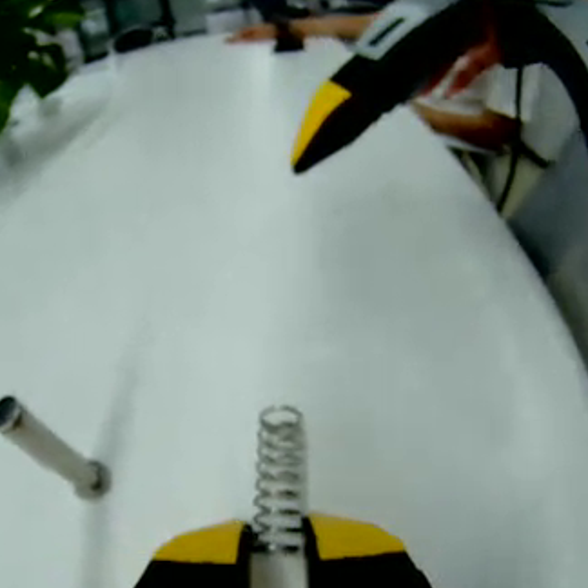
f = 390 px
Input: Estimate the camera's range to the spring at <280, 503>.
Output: 12.3 cm.
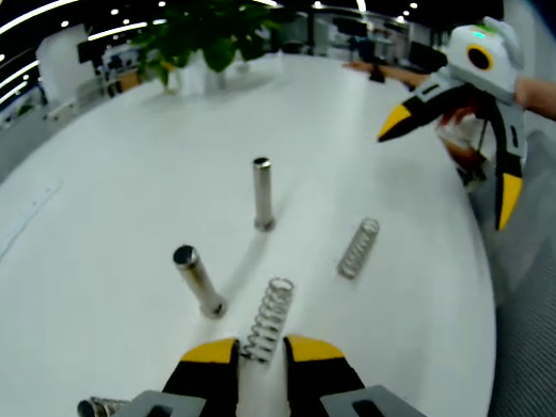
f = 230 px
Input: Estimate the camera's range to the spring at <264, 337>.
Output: 12.1 cm.
